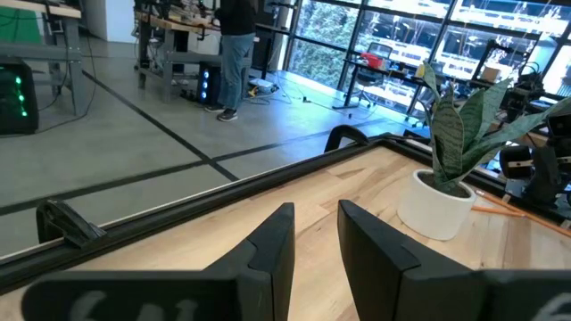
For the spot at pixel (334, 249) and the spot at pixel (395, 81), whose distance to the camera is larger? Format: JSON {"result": "spot at pixel (395, 81)"}
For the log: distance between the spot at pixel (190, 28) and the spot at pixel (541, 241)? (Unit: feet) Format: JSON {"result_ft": 11.1}
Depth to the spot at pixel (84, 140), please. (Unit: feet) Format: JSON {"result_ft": 7.3}
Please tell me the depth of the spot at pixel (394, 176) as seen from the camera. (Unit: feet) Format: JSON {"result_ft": 2.1}
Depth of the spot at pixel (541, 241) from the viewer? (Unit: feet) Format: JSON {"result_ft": 1.7}
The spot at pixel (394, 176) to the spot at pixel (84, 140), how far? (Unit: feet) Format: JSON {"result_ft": 8.0}
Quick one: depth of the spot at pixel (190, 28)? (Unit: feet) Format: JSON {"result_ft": 10.1}
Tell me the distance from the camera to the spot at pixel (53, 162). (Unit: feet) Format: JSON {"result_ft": 6.2}
